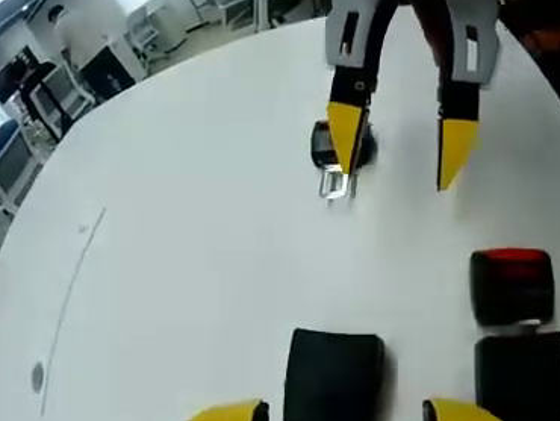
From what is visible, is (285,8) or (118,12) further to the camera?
(118,12)

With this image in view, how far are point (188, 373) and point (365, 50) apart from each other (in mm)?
244

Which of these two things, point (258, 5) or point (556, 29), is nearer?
point (556, 29)

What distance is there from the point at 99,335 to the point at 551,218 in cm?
40.2

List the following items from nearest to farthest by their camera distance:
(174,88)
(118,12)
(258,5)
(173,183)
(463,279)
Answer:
(463,279), (173,183), (174,88), (258,5), (118,12)

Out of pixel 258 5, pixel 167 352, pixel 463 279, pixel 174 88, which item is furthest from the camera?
pixel 258 5

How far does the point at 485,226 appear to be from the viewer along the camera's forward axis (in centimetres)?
18.6

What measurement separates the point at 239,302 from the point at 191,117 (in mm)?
314

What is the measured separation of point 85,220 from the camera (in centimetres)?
40.1

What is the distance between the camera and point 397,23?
1.402 ft

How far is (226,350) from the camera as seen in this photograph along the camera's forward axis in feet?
0.68

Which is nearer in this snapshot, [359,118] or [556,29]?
[359,118]

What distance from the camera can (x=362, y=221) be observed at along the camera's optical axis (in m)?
0.23

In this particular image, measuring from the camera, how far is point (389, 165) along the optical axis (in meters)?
0.25

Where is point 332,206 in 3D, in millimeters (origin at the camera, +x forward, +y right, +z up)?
(244, 40, 3)

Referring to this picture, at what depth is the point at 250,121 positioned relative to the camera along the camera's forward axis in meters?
0.37

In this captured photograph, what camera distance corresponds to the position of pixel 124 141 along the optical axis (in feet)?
1.67

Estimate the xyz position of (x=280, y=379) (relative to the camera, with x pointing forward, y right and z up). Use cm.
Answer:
(18.0, -0.3, -10.4)

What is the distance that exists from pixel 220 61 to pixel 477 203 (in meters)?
0.54

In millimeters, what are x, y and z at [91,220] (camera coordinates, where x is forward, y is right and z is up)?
(391, -264, -6)

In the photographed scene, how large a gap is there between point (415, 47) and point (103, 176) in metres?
0.49

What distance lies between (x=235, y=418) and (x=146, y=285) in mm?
218

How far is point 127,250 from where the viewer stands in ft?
1.03
